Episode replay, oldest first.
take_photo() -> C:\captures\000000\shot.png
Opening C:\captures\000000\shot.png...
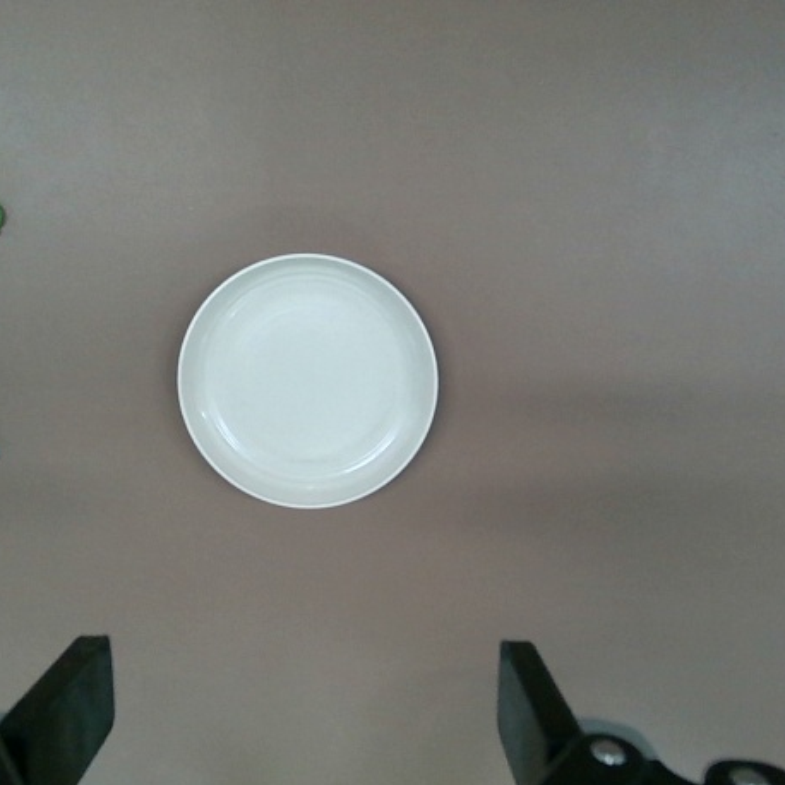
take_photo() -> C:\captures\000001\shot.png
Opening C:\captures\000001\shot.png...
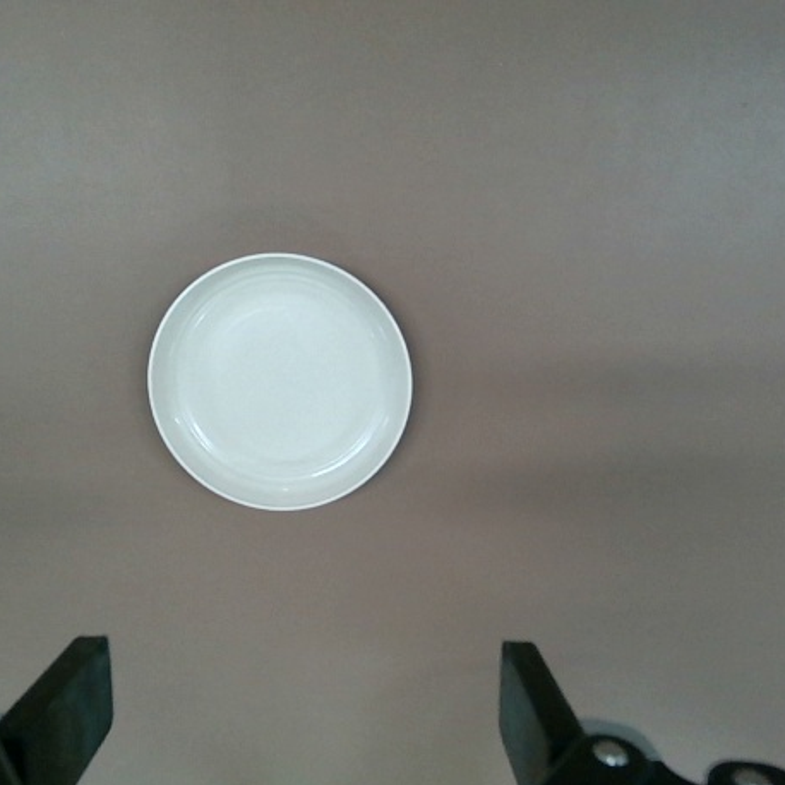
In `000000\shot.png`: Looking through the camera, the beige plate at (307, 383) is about 525 mm away.
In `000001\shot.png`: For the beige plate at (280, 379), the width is 200 mm.
